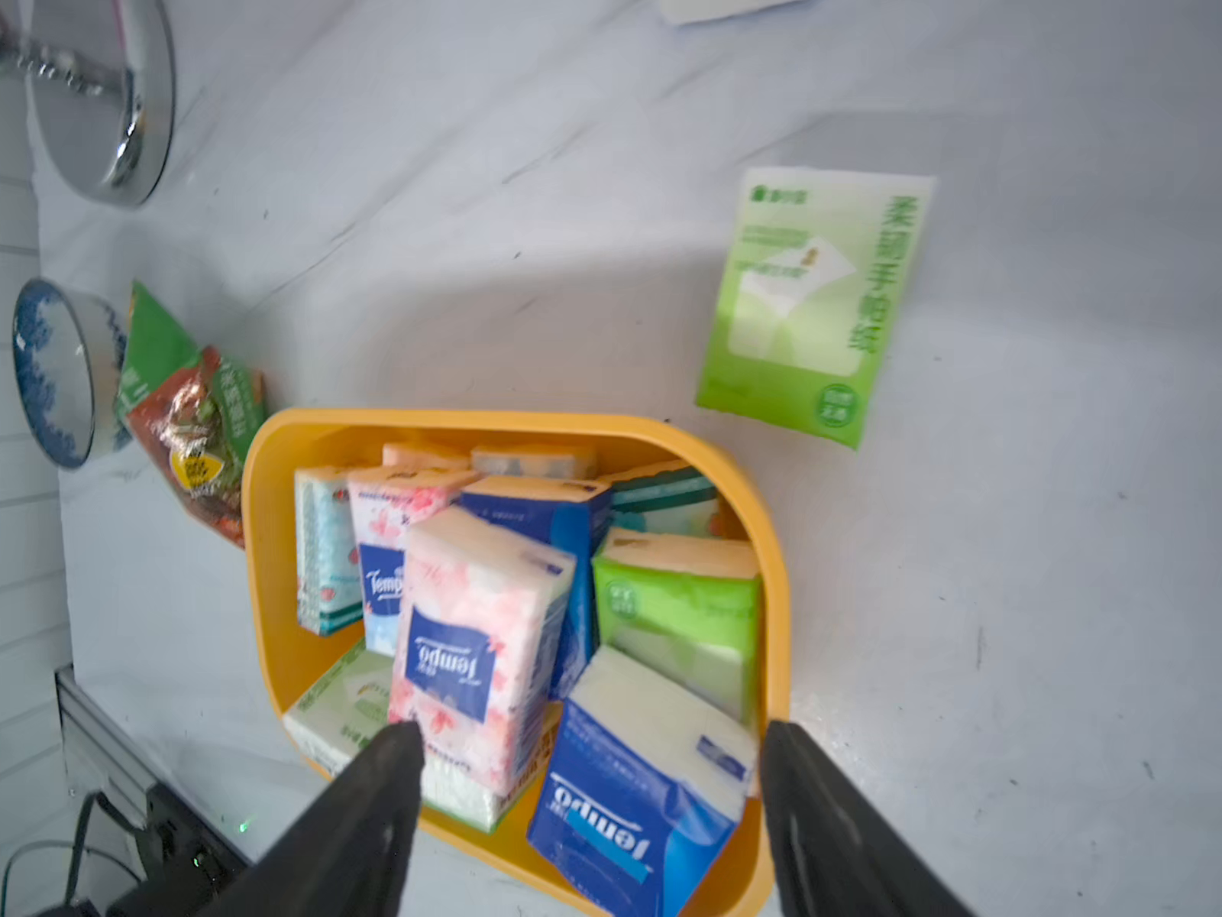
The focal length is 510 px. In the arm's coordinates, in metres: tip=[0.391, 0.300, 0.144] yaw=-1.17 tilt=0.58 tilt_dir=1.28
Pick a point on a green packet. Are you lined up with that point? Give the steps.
Green packet: pixel (828, 234)
Spot straight below the gripper: (693, 622)
Gap right in the picture ≈ 0.029 m
Gap up in the picture ≈ 0.106 m
Picture right, in the arm's axes = (cos(yaw), sin(yaw)) = (cos(-1.17), sin(-1.17)) = (0.390, -0.921)
Picture up, in the arm's axes = (-sin(yaw), cos(yaw)) = (0.921, 0.390)
Move = gap right * picture right + gap up * picture up = 0.029 * (0.390, -0.921) + 0.106 * (0.921, 0.390) = (0.109, 0.015) m
Target = tip + move = (0.391, 0.300) + (0.109, 0.015) = (0.500, 0.315) m
Distance to move = sqrt(0.109^2 + 0.015^2) = 0.110 m
Lined up (within 0.02 m)? 0.110 >= 0.02, so no
